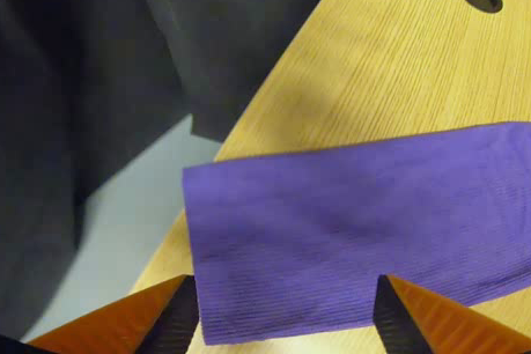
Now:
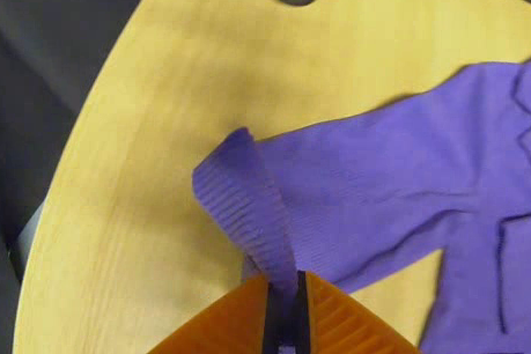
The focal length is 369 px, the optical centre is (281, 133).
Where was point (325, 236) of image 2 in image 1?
[508, 230]
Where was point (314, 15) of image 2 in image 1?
[499, 24]
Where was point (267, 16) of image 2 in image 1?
[460, 16]
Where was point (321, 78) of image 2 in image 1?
[507, 81]
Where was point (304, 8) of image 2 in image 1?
[491, 16]
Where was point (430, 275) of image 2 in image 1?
out of view
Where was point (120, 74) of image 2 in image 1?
[322, 37]
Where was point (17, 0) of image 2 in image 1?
out of view
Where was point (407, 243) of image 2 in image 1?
out of view
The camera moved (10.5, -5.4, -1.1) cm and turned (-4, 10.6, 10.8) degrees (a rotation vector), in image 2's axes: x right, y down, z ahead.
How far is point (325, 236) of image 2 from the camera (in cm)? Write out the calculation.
Match in image 1: (508, 230)
Lens distortion: too large to triangulate
Estimated depth ≈ 28.6 cm
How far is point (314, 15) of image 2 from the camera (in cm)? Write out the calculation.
Match in image 1: (499, 24)
Lens distortion: too large to triangulate
Estimated depth ≈ 36.7 cm
